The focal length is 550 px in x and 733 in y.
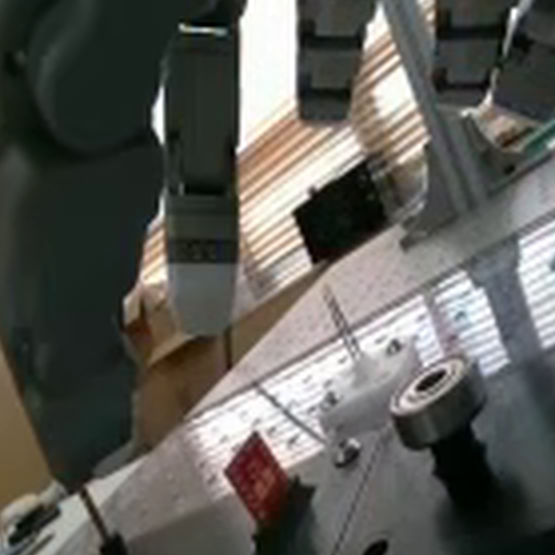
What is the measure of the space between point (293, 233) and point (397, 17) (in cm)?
246.4

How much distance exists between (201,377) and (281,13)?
5.025ft

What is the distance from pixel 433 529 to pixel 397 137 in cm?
244.6

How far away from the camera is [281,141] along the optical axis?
2915mm

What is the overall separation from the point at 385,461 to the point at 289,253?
2845mm

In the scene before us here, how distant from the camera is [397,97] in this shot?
2422 millimetres

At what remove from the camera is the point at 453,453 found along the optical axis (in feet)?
0.41

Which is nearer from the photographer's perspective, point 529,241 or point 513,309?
point 513,309

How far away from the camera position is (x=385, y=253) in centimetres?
58.3

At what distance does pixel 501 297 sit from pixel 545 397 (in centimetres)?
11.0

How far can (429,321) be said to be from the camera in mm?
273

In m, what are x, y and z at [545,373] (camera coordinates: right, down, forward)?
(0.072, 0.019, 0.141)

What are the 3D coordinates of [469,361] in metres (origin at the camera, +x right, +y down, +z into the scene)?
(0.046, 0.015, 0.128)

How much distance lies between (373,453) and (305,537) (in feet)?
0.10

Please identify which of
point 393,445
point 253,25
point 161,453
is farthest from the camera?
point 253,25

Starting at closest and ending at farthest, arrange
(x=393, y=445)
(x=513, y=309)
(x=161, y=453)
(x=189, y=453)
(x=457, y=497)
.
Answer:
(x=457, y=497), (x=393, y=445), (x=513, y=309), (x=189, y=453), (x=161, y=453)

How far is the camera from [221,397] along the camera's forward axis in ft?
1.46

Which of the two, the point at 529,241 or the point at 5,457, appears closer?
the point at 529,241

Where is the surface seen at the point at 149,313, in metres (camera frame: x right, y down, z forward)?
(-0.759, 0.165, 3.338)

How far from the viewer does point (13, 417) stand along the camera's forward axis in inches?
105.94

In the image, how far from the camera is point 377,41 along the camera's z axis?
2424 millimetres

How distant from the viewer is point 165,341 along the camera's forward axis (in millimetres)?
3241

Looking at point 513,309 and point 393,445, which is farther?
point 513,309
